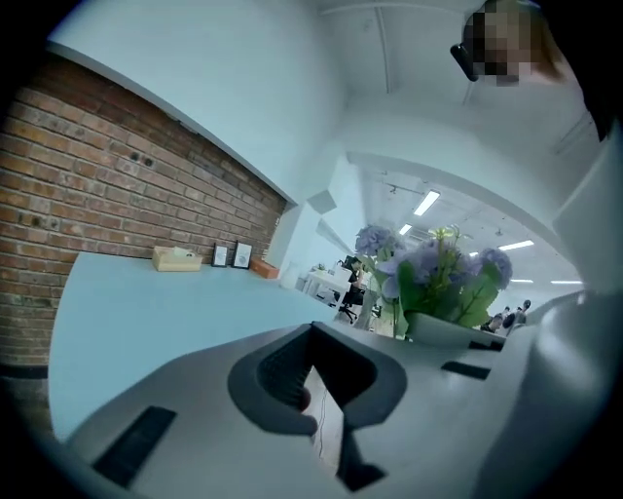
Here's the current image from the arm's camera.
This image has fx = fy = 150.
- point 252,313 depth estimate (cm): 57.6
- depth reading for point 290,138 (cm): 90.1
- farther-by point 419,228 vs point 329,312 (cm): 355.5
- sensor-to-point 317,133 distance (cm): 112.1
- point 366,211 distance to camera (cm): 469.3
- point 350,124 depth (from camera) (cm): 129.9
- Distance (point 366,211, point 252,313) (cm): 491.7
